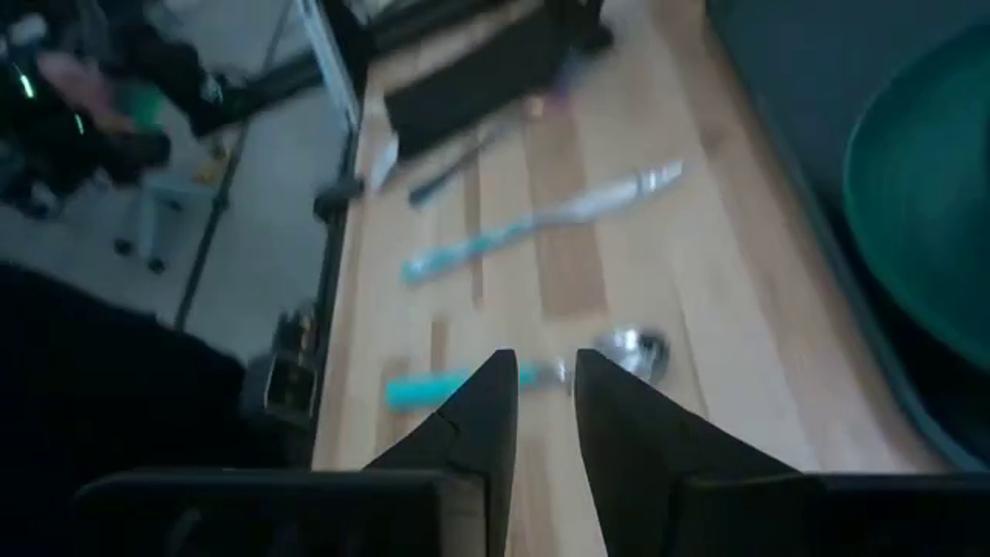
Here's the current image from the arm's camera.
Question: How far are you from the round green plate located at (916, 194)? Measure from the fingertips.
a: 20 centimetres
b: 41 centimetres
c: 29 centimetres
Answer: c: 29 centimetres

